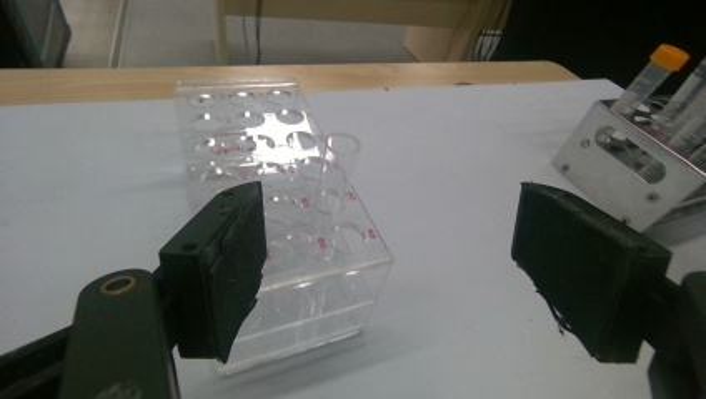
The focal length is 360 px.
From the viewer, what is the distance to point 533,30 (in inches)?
51.22

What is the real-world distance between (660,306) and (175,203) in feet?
0.833

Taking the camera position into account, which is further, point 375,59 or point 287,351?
point 375,59

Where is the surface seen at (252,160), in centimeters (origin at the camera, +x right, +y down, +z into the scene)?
(-5.2, -2.0, 18.8)

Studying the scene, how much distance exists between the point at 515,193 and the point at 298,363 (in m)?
0.235

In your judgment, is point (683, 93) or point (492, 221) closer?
point (492, 221)

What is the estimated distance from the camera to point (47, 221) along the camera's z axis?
8.64 inches

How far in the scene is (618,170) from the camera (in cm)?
30.7

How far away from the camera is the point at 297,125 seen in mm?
216

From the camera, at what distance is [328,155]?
203 millimetres

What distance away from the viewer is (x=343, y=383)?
0.184 meters

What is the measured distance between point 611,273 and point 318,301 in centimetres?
11.8

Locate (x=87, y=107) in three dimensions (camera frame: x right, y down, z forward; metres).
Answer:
(-0.223, -0.078, 0.301)

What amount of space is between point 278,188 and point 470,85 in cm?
36.8

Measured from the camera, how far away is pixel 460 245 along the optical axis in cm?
26.5

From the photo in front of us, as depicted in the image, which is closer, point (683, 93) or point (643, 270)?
point (643, 270)

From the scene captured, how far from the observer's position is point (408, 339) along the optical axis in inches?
8.13
